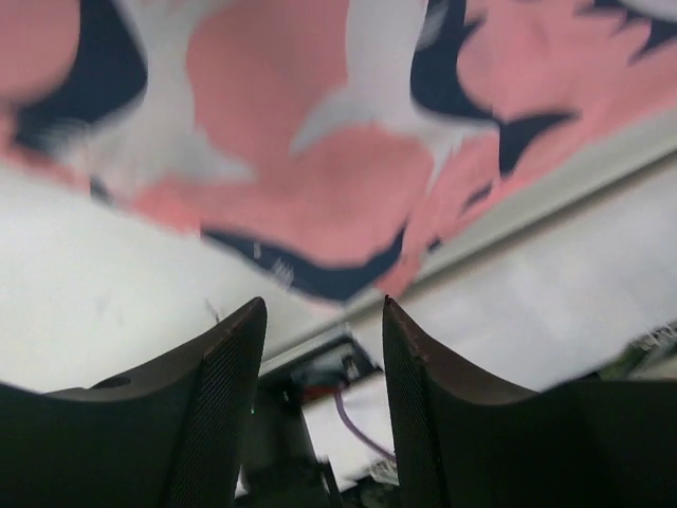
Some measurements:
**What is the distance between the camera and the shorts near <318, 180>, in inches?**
8.1 inches

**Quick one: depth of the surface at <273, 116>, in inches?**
6.8 inches

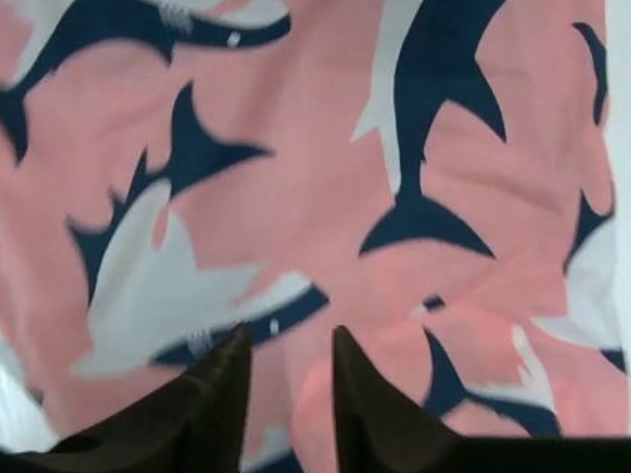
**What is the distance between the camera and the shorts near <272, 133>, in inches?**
9.4 inches

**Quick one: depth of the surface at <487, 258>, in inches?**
10.4 inches

